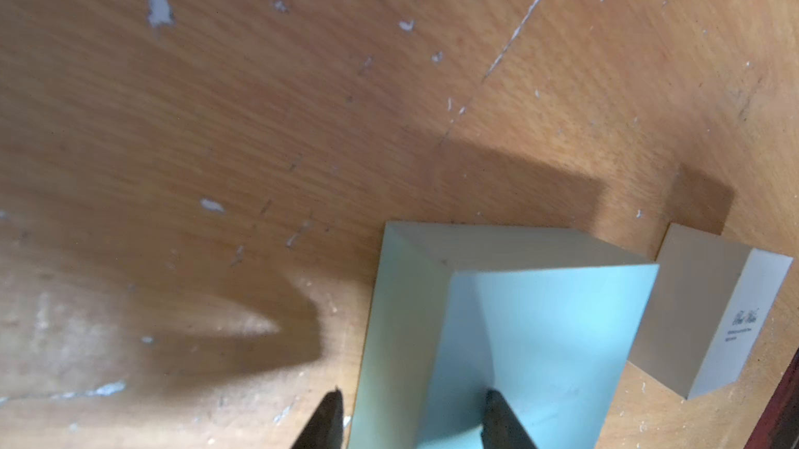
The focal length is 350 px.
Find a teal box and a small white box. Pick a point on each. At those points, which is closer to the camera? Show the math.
Teal box: pixel (512, 308), depth: about 8.9 cm
Small white box: pixel (719, 280), depth: about 17.6 cm
Comparison: 8.9 < 17.6
Closer: teal box
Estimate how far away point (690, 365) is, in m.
0.18
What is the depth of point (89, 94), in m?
0.07
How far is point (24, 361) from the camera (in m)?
0.07
